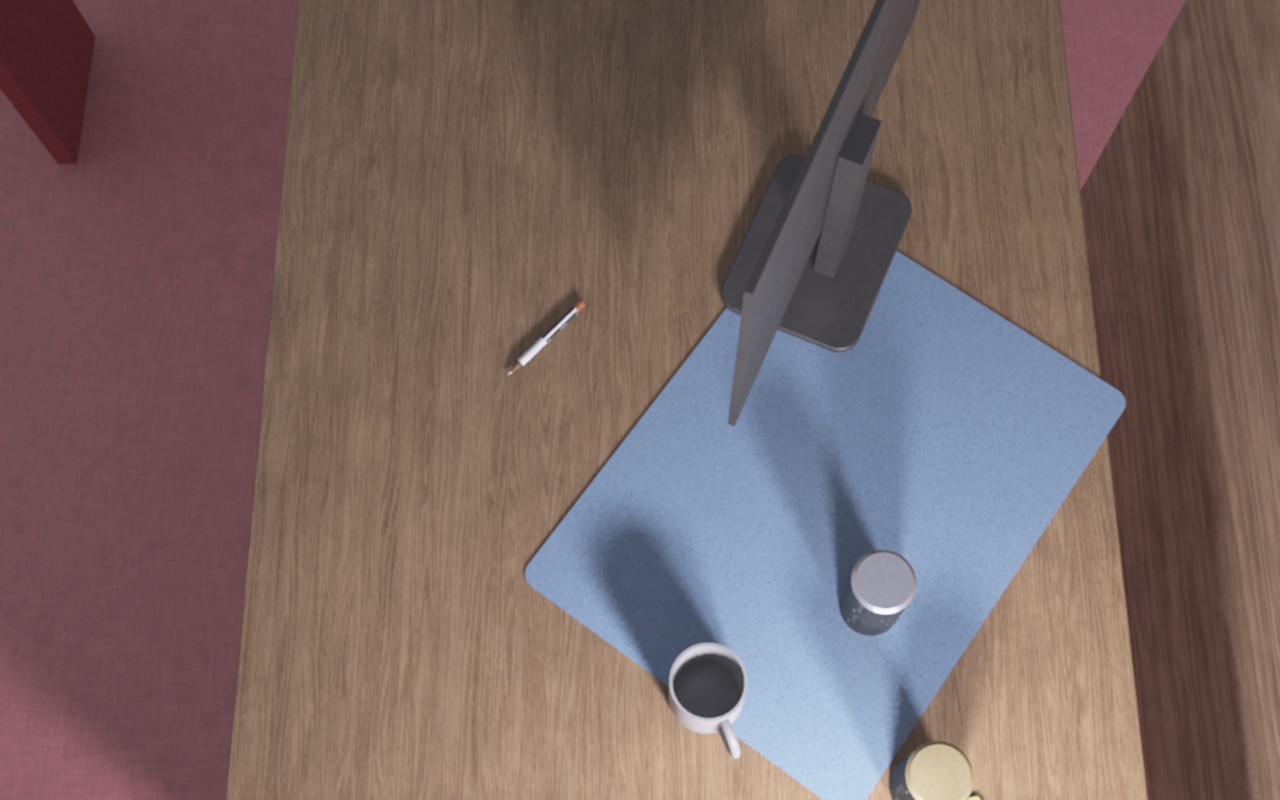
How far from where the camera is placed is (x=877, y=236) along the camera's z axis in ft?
5.831

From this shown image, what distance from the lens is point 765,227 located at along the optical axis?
1.783 metres

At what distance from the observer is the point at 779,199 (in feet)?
5.891

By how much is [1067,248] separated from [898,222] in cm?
20.1

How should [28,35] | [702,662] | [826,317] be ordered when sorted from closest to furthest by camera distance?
[702,662] < [826,317] < [28,35]

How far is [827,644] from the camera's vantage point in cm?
162.4

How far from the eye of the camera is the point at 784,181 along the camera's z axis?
5.917 ft

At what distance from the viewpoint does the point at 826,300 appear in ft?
5.742

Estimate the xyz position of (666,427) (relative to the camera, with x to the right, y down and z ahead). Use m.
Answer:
(0.030, 0.031, 1.710)

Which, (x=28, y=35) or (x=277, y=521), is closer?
(x=277, y=521)

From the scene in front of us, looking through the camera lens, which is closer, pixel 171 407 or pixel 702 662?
pixel 702 662

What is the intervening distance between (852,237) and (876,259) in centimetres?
3.9

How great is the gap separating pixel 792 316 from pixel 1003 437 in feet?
0.899

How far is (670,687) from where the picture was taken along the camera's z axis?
1522 millimetres

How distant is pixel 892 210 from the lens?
70.41 inches

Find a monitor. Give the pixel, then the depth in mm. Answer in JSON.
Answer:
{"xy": [828, 204], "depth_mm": 1606}

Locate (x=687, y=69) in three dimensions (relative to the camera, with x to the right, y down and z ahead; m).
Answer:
(0.059, -0.409, 1.872)

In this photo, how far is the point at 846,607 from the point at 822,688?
9.5 cm
